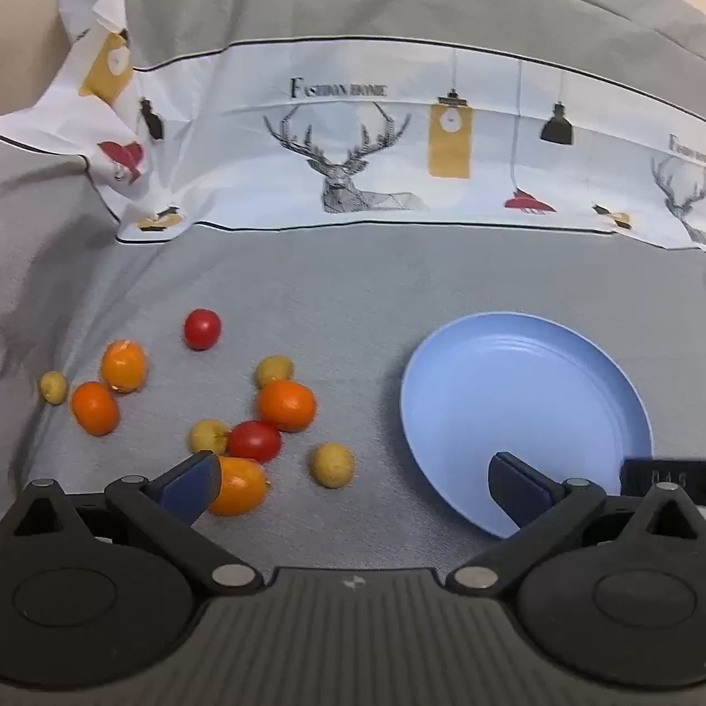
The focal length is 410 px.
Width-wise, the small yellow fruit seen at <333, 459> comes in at 2.7 cm.
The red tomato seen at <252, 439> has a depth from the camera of 25.0 cm.
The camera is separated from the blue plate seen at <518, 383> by 31.4 cm.
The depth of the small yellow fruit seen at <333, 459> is 25.4 cm.
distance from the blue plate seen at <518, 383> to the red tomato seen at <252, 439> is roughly 20.7 cm
